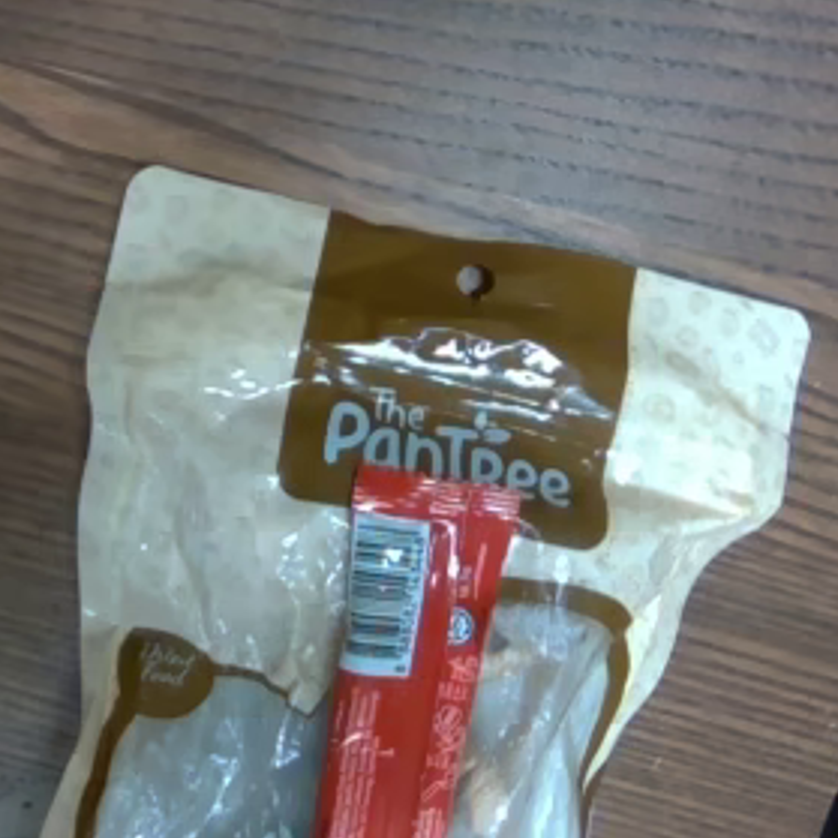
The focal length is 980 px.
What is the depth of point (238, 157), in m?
0.21
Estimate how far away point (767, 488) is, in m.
0.22
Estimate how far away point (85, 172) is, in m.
0.21
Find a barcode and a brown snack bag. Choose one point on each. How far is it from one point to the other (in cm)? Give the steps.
Barcode: pixel (388, 539), depth ≈ 19.6 cm
Brown snack bag: pixel (322, 340), depth ≈ 20.2 cm
Offset in the image plane ≈ 4.3 cm
Depth offset = 20.2 - 19.6 = 0.6 cm
Straight-line distance = √(offset in the image plane² + depth offset²) = √(4.3² + 0.6²) = 4.3 cm
